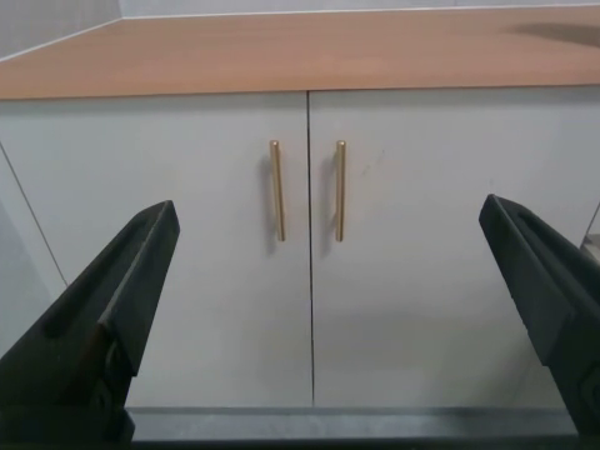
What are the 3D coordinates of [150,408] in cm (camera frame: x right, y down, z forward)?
(-32.5, 39.8, 88.0)

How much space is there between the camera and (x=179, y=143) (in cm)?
48.0

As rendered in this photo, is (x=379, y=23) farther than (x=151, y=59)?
Yes

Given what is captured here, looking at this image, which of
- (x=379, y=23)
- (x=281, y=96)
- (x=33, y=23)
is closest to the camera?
(x=281, y=96)

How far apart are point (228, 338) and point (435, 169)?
428 mm

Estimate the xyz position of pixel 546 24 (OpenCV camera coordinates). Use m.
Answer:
(0.407, -0.331, 0.668)

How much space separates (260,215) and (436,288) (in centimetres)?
28.7

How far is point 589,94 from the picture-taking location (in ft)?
1.44

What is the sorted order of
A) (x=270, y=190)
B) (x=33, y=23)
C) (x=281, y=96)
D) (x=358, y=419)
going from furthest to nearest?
(x=358, y=419) > (x=33, y=23) > (x=270, y=190) > (x=281, y=96)

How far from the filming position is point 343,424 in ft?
2.83

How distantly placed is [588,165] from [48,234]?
0.71 m

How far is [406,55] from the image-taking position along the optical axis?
1.634 feet

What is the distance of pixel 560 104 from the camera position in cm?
44.4

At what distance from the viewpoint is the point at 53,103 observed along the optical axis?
45.7cm

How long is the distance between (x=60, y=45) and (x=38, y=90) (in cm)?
23.3

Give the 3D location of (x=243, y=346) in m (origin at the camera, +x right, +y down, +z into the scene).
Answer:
(-0.097, 0.208, 0.697)

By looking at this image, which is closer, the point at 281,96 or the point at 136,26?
the point at 281,96

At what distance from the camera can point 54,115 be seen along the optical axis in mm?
466

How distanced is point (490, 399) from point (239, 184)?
2.133 ft

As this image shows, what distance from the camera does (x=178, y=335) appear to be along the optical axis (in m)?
0.68

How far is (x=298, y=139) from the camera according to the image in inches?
18.69

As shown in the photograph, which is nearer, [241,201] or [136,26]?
[241,201]

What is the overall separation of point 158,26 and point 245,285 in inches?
20.86
